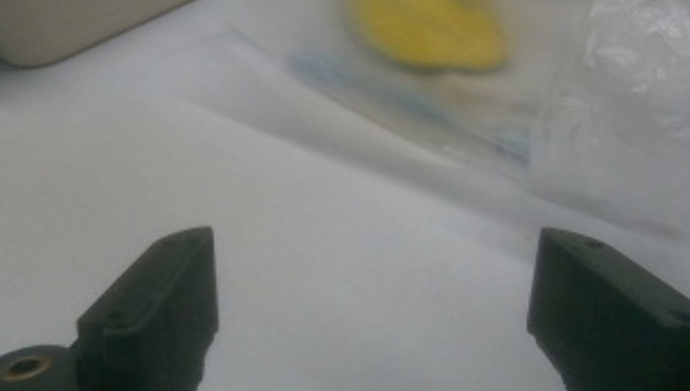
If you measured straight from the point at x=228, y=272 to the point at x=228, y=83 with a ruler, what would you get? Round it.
about 17 cm
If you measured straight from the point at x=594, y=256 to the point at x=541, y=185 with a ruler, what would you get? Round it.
about 17 cm
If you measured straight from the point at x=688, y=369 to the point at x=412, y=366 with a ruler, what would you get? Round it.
about 12 cm
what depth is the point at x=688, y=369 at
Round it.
about 7 cm
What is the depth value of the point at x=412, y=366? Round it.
about 18 cm
